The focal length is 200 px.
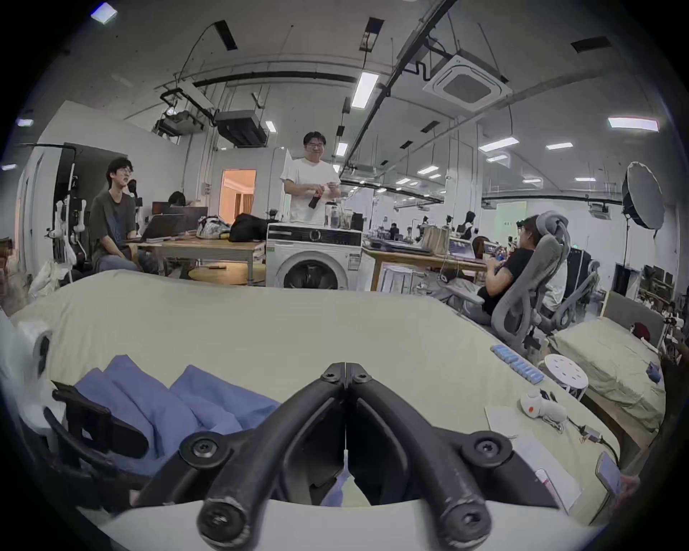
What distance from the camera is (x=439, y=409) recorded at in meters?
0.301

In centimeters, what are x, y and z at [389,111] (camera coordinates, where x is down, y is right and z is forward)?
(-557.1, 153.7, 534.2)

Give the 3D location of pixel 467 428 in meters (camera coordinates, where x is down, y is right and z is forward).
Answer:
(0.267, 0.215, 0.248)

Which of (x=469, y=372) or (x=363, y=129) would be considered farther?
(x=363, y=129)

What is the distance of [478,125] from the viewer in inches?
180.12

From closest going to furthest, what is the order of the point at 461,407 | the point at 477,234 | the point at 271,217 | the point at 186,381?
the point at 186,381
the point at 461,407
the point at 271,217
the point at 477,234

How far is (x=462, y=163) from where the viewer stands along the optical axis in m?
5.081

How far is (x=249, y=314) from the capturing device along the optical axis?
607mm

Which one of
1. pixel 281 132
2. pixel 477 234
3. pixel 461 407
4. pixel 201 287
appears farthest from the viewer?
pixel 281 132

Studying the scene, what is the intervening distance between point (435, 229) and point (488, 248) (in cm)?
78.6

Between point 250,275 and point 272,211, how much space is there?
4.664 feet

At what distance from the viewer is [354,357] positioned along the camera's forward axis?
0.457 m

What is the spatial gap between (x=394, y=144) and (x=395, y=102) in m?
2.772

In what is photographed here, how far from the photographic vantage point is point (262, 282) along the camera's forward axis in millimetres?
1276

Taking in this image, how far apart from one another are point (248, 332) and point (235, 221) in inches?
33.17

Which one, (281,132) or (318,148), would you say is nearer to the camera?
(318,148)

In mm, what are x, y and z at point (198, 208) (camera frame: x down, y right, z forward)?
(-490, -1068, 1200)

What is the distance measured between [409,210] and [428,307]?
25.228ft

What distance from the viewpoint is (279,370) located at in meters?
0.378

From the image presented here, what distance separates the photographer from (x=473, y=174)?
201.22 inches

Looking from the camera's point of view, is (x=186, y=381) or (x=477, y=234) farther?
(x=477, y=234)

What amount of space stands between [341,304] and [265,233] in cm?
67.7

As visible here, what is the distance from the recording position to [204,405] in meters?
0.235
